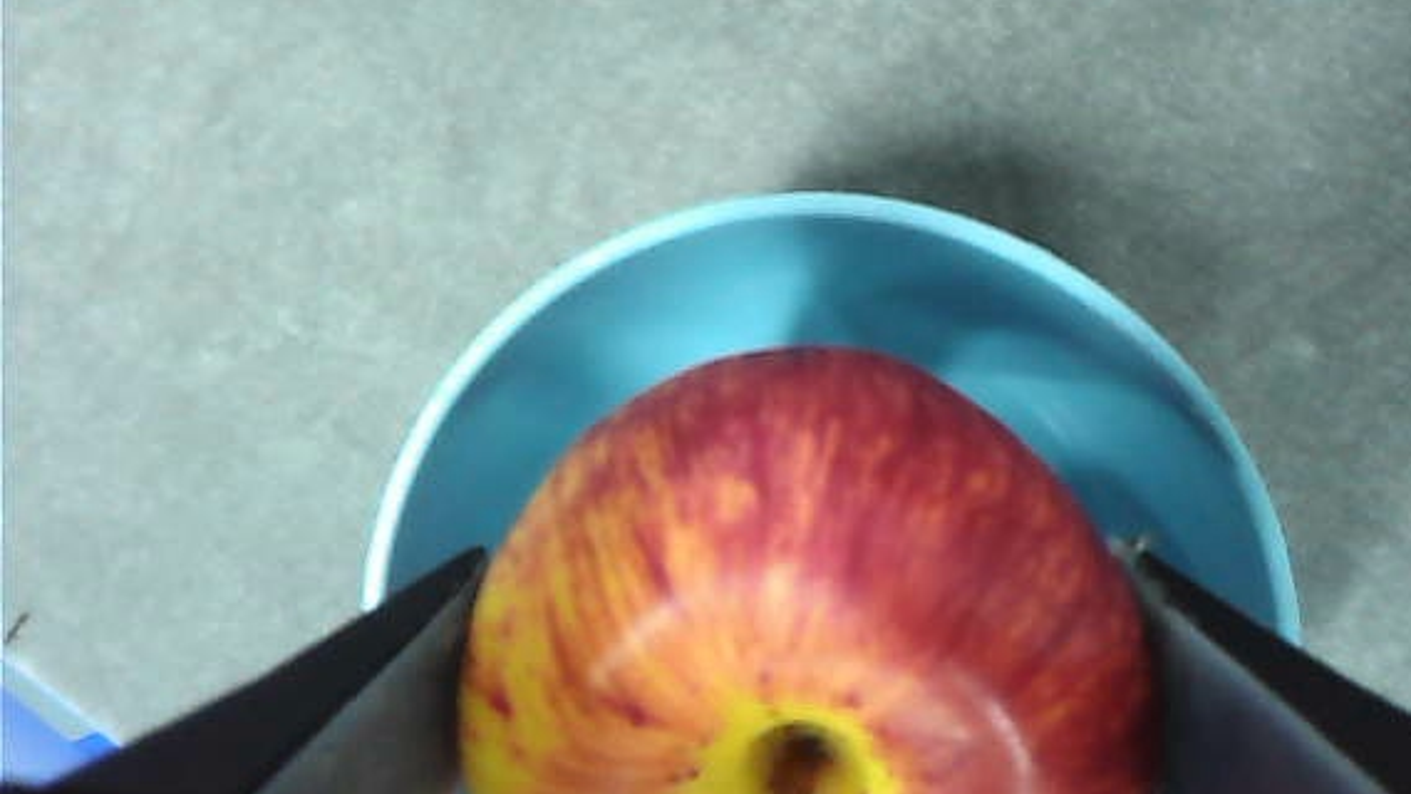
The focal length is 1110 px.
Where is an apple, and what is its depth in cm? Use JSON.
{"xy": [802, 619], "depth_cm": 9.6}
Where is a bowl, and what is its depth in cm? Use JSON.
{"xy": [933, 289], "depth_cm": 16.6}
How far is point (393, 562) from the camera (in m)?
0.149
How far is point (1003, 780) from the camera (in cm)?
9.8
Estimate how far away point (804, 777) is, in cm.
10.4
